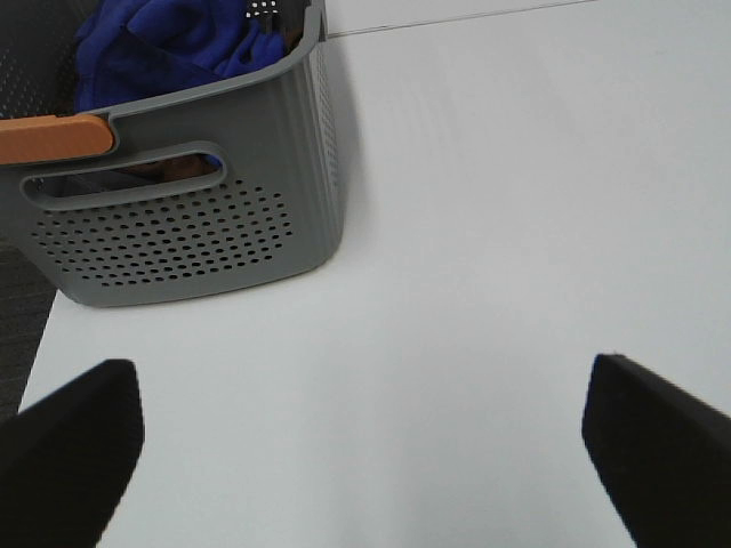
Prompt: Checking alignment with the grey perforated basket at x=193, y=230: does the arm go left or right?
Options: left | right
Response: left

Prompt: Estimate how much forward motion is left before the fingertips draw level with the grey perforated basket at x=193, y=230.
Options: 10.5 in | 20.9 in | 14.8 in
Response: 10.5 in

